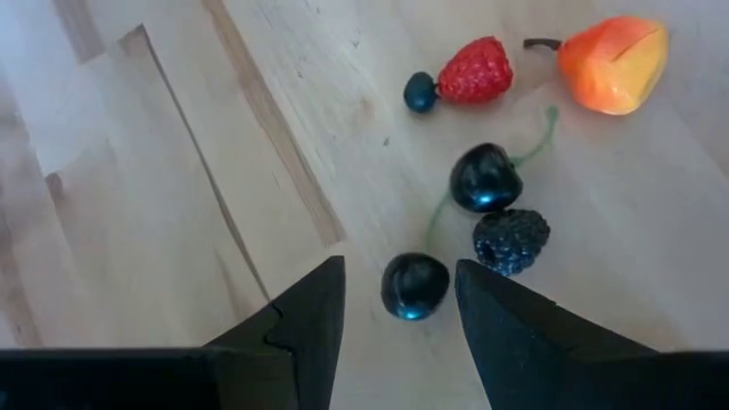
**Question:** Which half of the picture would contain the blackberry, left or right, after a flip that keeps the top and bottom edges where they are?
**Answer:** left

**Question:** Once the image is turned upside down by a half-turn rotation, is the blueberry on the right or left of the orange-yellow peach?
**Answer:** right

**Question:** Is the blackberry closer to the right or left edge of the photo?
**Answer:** right

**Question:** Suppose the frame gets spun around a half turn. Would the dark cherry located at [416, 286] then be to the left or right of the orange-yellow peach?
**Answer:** right

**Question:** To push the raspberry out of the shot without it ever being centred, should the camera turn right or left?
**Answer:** left

